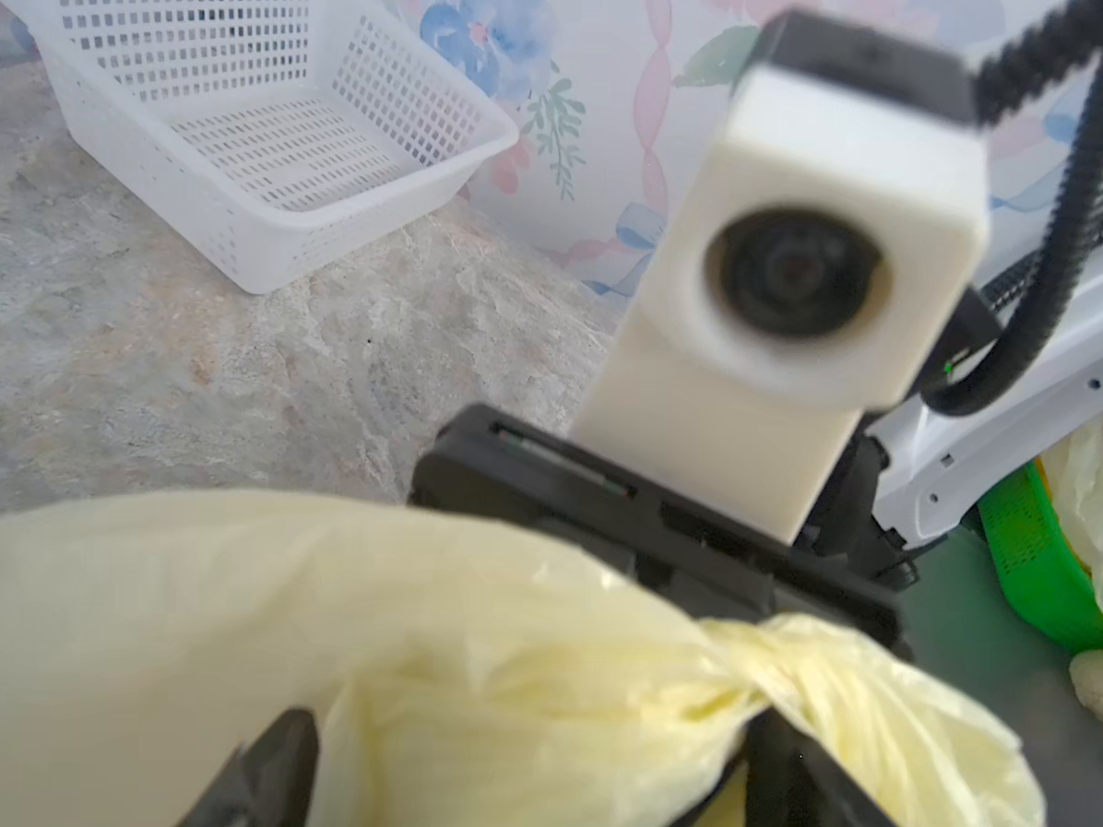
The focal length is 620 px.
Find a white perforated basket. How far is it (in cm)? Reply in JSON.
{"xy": [247, 90], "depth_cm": 60.1}
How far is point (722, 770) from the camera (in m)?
0.088
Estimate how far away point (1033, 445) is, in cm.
35.8
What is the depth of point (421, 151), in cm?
67.2
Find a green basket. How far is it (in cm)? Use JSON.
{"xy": [1046, 586], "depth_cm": 67.7}
